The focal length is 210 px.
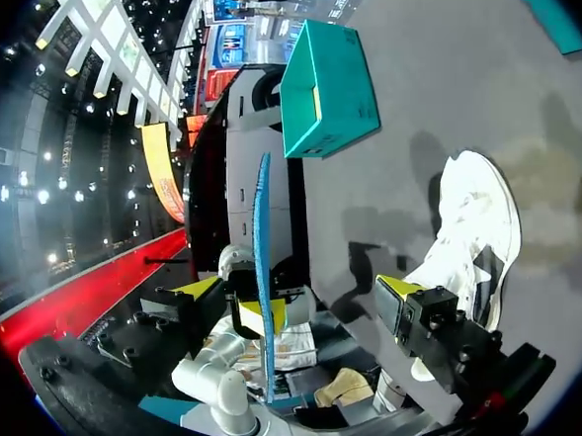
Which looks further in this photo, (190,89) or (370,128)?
(190,89)

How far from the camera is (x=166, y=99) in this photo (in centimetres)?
542.7

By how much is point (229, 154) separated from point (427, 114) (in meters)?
2.53

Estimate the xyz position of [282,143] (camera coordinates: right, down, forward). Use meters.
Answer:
(-0.121, -0.961, 2.605)

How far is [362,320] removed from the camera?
54.5 centimetres

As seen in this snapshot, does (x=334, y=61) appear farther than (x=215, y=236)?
No

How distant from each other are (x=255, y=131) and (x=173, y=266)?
5498 millimetres

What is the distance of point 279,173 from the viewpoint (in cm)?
263.6

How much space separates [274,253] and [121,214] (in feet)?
17.12

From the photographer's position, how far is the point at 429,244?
0.30 metres

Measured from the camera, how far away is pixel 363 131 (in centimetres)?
42.7

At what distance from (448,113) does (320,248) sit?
71.2cm

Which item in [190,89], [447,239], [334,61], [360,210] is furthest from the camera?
[190,89]

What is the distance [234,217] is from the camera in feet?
8.43

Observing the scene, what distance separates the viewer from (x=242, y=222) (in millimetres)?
2594

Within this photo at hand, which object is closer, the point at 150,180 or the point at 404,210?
the point at 404,210

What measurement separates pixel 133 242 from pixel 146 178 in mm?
2044

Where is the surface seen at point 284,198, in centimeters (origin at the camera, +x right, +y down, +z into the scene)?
(-8.9, -25.3, 267.5)

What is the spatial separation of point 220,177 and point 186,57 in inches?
266.85

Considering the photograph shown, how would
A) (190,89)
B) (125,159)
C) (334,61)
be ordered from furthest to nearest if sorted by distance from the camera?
(190,89) → (125,159) → (334,61)

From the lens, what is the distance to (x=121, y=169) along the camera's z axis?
460.5cm

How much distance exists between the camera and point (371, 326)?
496 mm

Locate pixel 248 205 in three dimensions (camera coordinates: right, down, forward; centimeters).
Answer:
(-53.4, -15.9, 259.4)
